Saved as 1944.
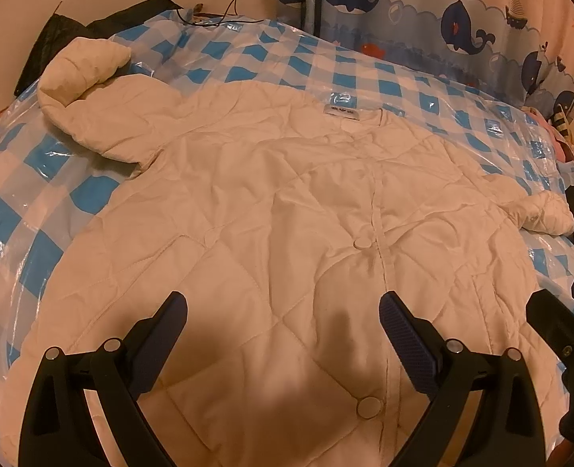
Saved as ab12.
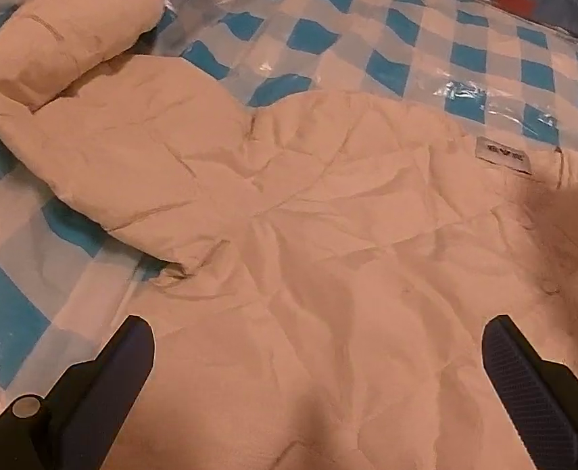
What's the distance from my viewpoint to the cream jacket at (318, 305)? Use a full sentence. The cream jacket at (318, 305) sits 230 millimetres from the camera.
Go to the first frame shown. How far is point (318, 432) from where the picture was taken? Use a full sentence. Relative to the camera, point (318, 432) sits at a depth of 105 millimetres.
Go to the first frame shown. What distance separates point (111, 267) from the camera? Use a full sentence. The distance from the camera to point (111, 267) comes out to 158 millimetres.
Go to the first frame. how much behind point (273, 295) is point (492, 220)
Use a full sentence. Subtracting the depth of point (273, 295) from that of point (492, 220) gives 58 millimetres.
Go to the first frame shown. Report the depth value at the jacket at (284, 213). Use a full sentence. The distance from the camera to the jacket at (284, 213) is 199 millimetres.
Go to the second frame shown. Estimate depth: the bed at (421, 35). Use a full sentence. The bed at (421, 35) appears at a camera distance of 515 millimetres.
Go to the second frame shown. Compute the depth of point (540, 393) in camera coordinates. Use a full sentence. Seen from the camera, point (540, 393) lies at a depth of 73 millimetres.
